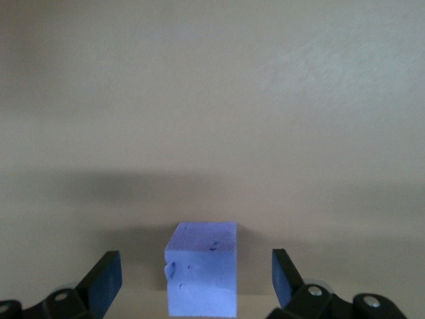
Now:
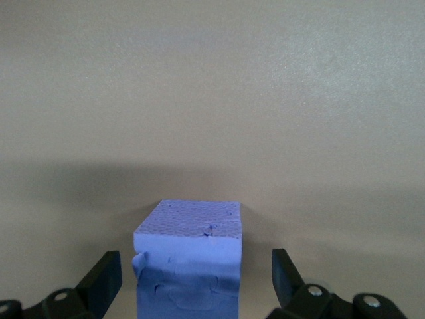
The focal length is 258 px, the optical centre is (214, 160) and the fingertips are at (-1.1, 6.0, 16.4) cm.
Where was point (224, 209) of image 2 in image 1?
[224, 229]
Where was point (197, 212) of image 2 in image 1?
[205, 232]
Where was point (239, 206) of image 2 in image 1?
[235, 225]
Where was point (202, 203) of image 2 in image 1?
[209, 225]
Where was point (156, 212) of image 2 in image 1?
[177, 233]
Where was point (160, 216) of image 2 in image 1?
[180, 237]
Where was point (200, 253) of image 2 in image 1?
[208, 262]
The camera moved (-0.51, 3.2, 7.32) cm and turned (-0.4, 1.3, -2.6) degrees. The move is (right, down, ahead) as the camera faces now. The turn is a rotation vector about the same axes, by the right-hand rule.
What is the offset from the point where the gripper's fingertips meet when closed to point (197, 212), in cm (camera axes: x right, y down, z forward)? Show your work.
Same point in image 1: (205, 232)
Lens distortion: small
With the camera's turn undone = (205, 232) rotated by (0.4, -1.3, 2.6) degrees = (196, 230)
Shift in y = 230 - 212 = 18 px
Pixels from centre = 230 - 160 = 70 px
Depth = (focal length · move down - pixels from centre · move ahead) / shift = (258 · 3.2 - 70 · 7.32) / 18 = (825.6 - 512.4) / 18 = 313.2 / 18 = 17.4 cm
Right of the camera = (x - centre x) · depth / focal length = (197 - 214) · 17.4 / 258 = -1.1 cm
Down from the camera = (y - centre y) · depth / focal length = (212 - 160) · 17.4 / 258 = 3.5 cm
From the fingertips = (right, down, depth) - fingertips = (-1.1, 3.5, 17.4) - (-1.1, 6.0, 16.4) = (0.0, -2.5, 1.0) cm
If I closed now, would that point be between the fingertips? no
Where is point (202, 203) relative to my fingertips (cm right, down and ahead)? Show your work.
Same point in image 1: (209, 225)
Lens distortion: small
With the camera's turn undone = (209, 225) rotated by (0.4, -1.3, 2.6) degrees = (200, 223)
Shift in y = 223 - 203 = 20 px
Pixels from centre = 223 - 160 = 63 px
Depth = (focal length · move down - pixels from centre · move ahead) / shift = (258 · 3.2 - 63 · 7.32) / 20 = (825.6 - 461.16) / 20 = 364.44 / 20 = 18.2 cm
Right of the camera = (x - centre x) · depth / focal length = (202 - 214) · 18.2 / 258 = -0.8 cm
Down from the camera = (y - centre y) · depth / focal length = (203 - 160) · 18.2 / 258 = 3.0 cm
From the fingertips = (right, down, depth) - fingertips = (-0.8, 3.0, 18.2) - (-1.1, 6.0, 16.4) = (0.3, -3.0, 1.8) cm
If I closed now, would that point be between the fingertips? no
